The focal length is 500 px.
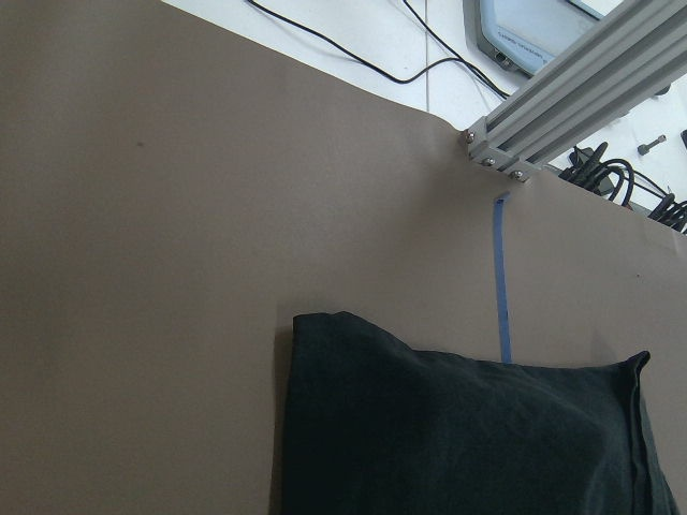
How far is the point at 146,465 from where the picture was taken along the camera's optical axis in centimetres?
23.7

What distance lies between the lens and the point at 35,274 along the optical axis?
24.4cm

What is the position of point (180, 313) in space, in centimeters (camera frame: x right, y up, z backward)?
(-8.8, -2.9, -27.0)

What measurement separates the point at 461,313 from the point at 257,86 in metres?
0.219

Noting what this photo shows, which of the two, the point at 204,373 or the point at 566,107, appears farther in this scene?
the point at 566,107

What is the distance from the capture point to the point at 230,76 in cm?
34.4

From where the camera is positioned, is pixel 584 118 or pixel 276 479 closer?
pixel 276 479

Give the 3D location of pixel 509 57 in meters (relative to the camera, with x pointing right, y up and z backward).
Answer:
(0.227, 0.279, -0.685)

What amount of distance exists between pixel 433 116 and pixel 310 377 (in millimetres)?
255

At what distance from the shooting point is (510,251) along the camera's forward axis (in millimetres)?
416

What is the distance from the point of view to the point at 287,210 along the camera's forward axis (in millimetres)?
326

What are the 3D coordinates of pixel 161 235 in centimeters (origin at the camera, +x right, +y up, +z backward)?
(-10.3, 1.4, -28.1)

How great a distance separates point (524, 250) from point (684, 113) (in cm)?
76.4

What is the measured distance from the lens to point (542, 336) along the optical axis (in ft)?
1.306

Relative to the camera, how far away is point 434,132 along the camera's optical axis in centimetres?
42.1

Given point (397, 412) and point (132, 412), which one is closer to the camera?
point (132, 412)

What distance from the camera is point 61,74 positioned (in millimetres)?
287

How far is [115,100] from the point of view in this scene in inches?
11.72

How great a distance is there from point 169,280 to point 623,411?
0.366 meters

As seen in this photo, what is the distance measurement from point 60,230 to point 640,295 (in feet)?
1.609

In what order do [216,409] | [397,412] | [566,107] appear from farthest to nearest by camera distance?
[566,107], [397,412], [216,409]

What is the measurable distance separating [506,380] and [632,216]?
292 millimetres

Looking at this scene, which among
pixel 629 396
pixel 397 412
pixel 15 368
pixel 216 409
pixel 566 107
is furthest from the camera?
pixel 629 396
